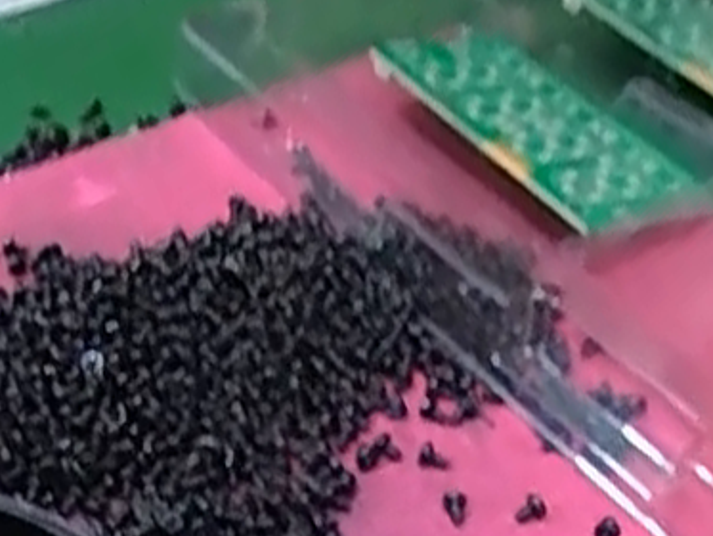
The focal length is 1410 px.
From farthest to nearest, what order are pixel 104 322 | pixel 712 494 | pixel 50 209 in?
pixel 50 209
pixel 104 322
pixel 712 494

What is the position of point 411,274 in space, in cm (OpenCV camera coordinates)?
(1.3, 0.2, 33.6)

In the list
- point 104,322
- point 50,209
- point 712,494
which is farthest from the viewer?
point 50,209

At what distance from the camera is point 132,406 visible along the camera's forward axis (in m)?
0.302

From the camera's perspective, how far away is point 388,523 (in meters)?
0.286

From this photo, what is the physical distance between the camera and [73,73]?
451 mm

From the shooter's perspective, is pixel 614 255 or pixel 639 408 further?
pixel 614 255

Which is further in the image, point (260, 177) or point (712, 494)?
point (260, 177)

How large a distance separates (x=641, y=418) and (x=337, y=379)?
0.216ft

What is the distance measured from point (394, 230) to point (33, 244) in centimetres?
9.1

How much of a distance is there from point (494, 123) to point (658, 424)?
99 mm

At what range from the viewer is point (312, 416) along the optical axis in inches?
11.99

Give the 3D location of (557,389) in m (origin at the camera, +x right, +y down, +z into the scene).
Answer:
(0.044, 0.027, 0.312)

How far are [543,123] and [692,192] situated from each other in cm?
4.3

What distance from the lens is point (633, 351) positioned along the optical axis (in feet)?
1.053

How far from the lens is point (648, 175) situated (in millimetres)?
364

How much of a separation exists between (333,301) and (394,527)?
0.059 m

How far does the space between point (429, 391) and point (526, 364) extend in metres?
0.023

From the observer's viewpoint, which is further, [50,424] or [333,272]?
[333,272]

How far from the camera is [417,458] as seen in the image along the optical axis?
0.299m

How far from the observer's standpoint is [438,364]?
0.318 m

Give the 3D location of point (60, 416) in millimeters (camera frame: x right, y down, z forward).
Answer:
(-64, 32, 299)

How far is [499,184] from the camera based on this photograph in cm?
36.5
